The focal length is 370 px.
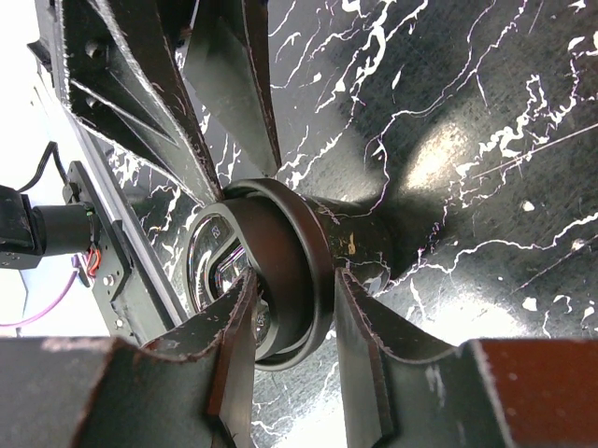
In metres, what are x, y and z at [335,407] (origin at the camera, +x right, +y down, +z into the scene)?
(0.006, 0.031, 0.063)

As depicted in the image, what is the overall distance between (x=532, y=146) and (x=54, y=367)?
20.4cm

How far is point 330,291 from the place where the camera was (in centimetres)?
11.4

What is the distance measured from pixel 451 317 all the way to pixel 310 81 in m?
0.179

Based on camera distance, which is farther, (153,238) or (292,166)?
(153,238)

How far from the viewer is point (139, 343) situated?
0.425m

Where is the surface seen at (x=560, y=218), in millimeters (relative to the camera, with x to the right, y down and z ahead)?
(122, -4, 172)

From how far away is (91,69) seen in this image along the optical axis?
14.7 cm

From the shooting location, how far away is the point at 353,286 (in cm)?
11.8

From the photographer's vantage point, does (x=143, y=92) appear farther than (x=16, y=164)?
No

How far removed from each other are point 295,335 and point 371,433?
0.098 metres

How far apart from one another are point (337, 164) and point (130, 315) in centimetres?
33.5

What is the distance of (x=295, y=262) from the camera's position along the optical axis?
5.50 inches

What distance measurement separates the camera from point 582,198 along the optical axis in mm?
166

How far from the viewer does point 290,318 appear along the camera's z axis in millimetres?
140

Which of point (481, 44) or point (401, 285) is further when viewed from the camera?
point (401, 285)

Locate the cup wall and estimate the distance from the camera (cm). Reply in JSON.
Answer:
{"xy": [374, 243], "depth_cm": 20.0}

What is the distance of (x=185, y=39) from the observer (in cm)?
18.2
